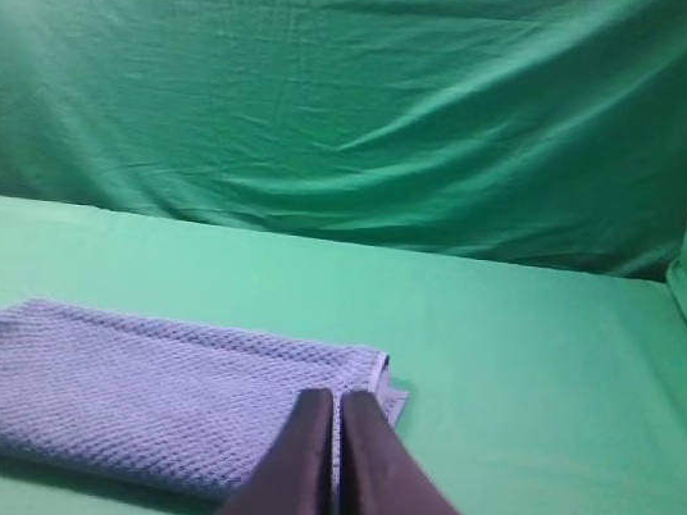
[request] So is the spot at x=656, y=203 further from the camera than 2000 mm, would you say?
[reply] no
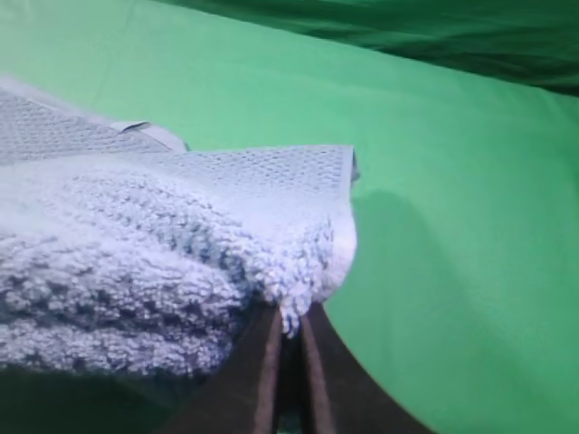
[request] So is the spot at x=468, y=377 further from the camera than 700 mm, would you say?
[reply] no
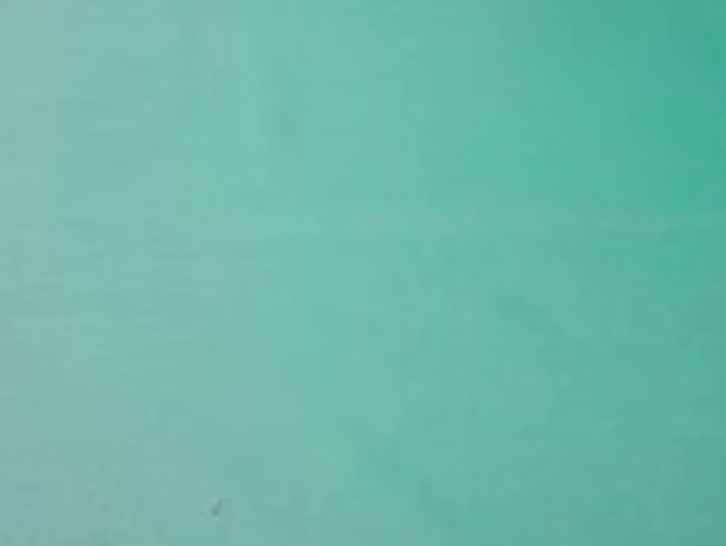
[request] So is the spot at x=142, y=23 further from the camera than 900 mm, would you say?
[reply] no
